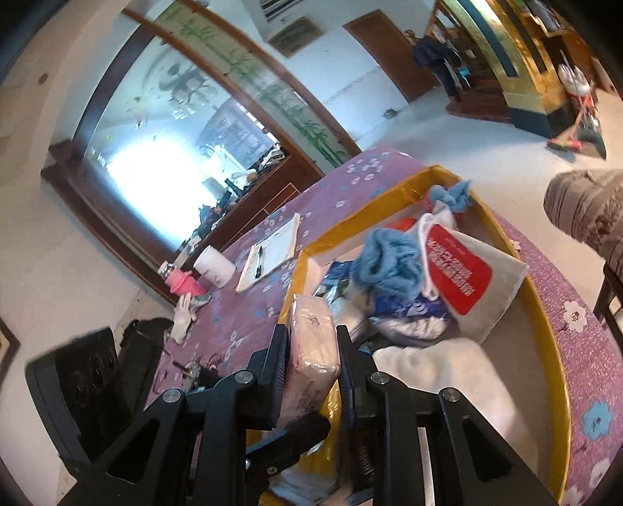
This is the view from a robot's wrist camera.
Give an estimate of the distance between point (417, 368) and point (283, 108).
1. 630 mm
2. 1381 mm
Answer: 2
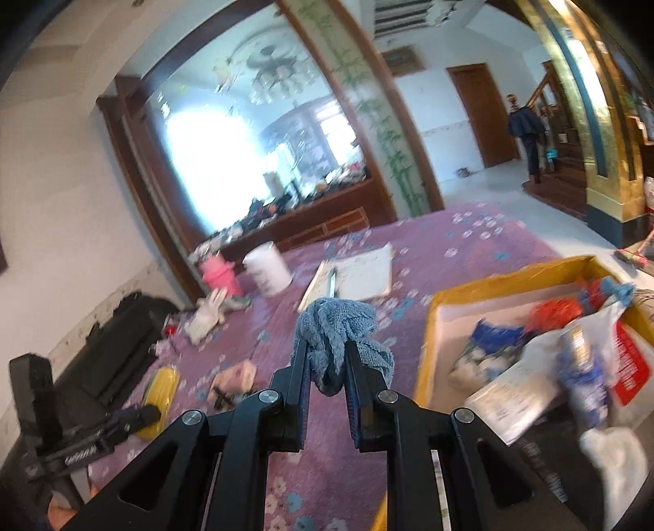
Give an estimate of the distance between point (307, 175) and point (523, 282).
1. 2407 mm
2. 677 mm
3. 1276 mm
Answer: 3
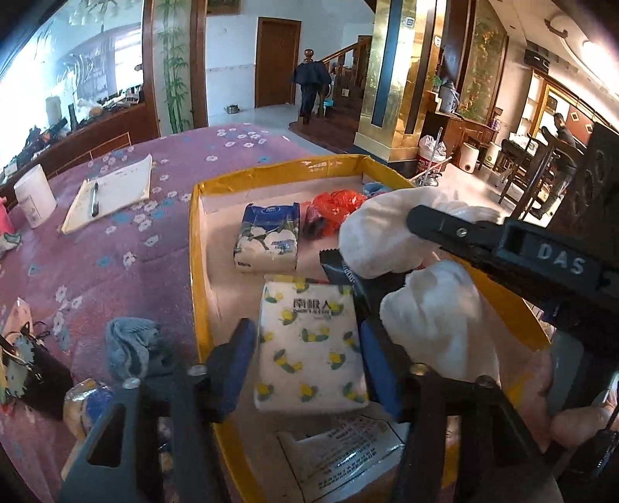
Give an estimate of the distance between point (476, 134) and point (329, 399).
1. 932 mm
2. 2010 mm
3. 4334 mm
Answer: 3
